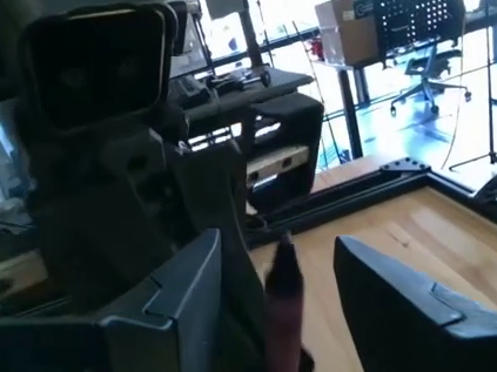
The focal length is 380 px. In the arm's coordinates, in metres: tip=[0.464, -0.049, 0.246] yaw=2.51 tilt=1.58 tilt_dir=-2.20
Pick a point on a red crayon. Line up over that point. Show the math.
Red crayon: at (284, 316)
Spot straight below the gripper: below the image
Offset right in the image: about -0.004 m
Offset up in the image: about -0.023 m (measured in the arm's xy plane; from this camera angle, the point appears above the landing spot)
Image right, in the arm's axes = (cos(yaw), sin(yaw)) = (cos(2.51), sin(2.51)) = (-0.807, 0.590)
Image up, in the arm's axes = (-sin(yaw), cos(yaw)) = (-0.590, -0.807)
Move = offset right * image right + offset up * image up = -0.004 * (-0.807, 0.590) + (-0.023) * (-0.590, -0.807) = (0.017, 0.016) m
Target = tip + move = (0.464, -0.049) + (0.017, 0.016) = (0.481, -0.033) m
Length of the move = sqrt(0.017^2 + 0.016^2) = 0.023 m
Already lined up (within 0.02 m)? 0.023 >= 0.02, so no
